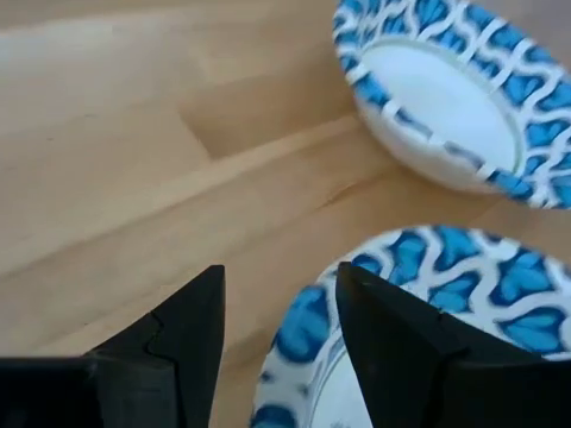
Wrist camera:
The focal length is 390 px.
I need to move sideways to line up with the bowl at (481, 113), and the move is 6.2 inches right.
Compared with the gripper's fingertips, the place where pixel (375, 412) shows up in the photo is lower.
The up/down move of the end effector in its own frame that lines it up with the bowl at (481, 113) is 1.3 inches up.
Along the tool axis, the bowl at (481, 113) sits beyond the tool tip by 7.1 inches.
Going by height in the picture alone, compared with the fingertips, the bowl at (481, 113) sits higher.
